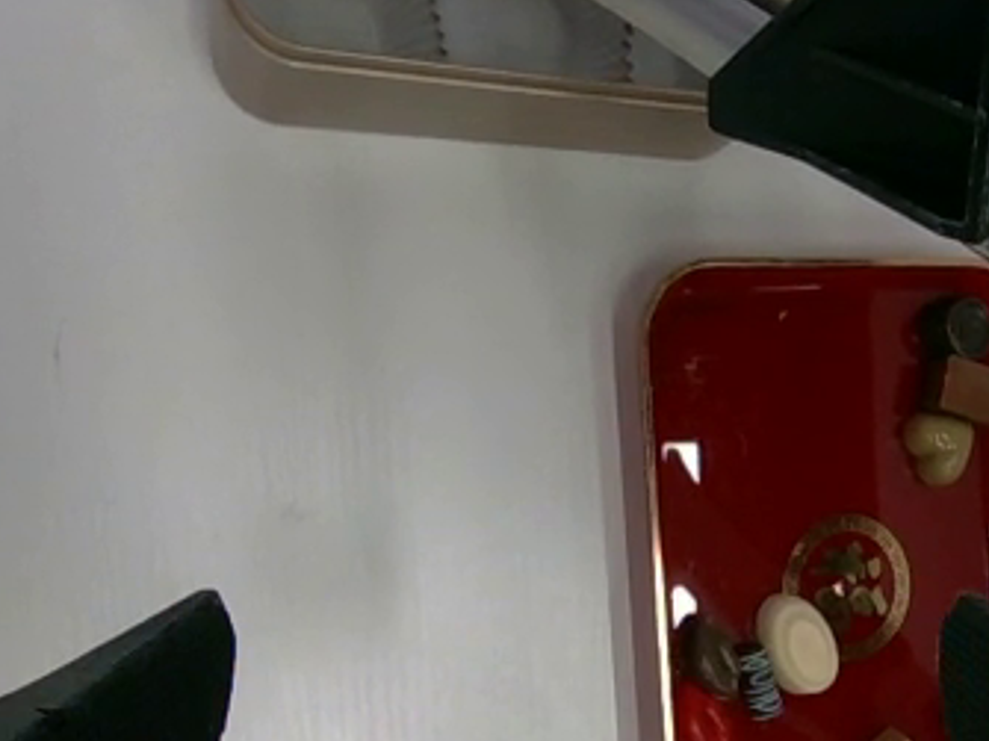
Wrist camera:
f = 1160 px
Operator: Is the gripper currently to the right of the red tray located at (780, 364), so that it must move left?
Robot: No
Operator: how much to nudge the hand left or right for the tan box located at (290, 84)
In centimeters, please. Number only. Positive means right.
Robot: -8.8
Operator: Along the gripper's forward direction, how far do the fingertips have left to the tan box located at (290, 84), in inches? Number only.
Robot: 8.8
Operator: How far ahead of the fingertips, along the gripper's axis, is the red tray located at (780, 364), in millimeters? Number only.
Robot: 226
